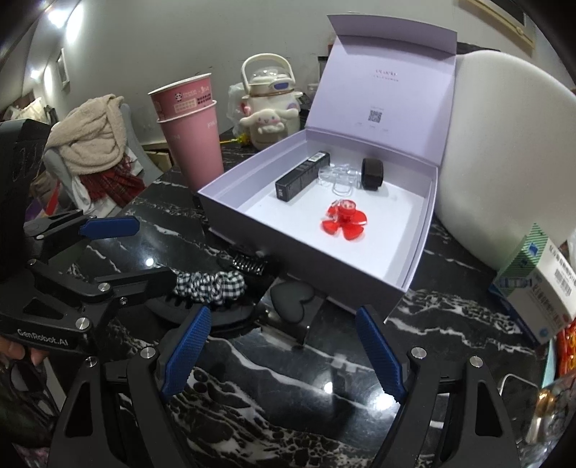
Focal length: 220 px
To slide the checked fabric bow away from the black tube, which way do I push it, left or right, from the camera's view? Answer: Left
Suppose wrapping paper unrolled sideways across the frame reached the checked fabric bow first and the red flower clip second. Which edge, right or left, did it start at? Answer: Left
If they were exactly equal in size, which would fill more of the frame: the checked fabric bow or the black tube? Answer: The checked fabric bow
